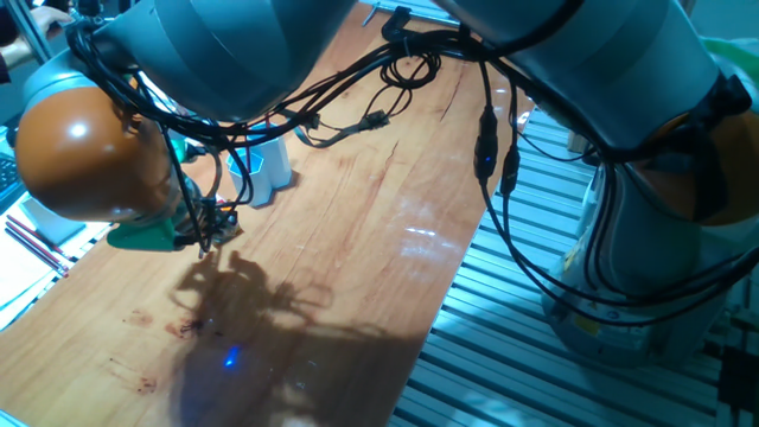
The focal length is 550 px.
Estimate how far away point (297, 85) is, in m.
0.48
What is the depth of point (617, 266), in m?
0.67
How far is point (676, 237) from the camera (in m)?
0.65
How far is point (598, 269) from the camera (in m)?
0.69
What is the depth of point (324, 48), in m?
0.47
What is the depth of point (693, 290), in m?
0.67
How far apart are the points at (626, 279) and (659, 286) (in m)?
0.04
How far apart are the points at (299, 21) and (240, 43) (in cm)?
4.9
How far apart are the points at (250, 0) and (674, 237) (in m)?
0.54
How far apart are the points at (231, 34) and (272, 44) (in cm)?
3.0
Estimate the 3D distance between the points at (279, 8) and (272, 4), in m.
0.006
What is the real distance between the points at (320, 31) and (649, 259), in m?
0.47
